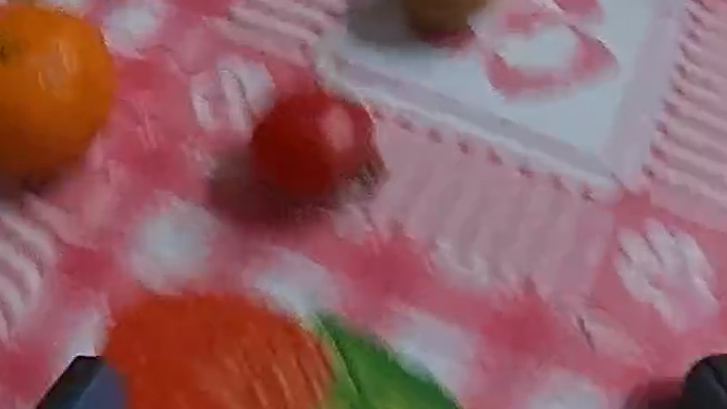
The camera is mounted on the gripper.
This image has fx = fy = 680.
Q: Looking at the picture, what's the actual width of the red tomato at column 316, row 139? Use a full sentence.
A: To grasp the red tomato at column 316, row 139, the gripper must open about 2.3 centimeters.
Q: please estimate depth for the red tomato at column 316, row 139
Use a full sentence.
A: The estimated depth of the red tomato at column 316, row 139 from the camera is 11.9 centimeters.
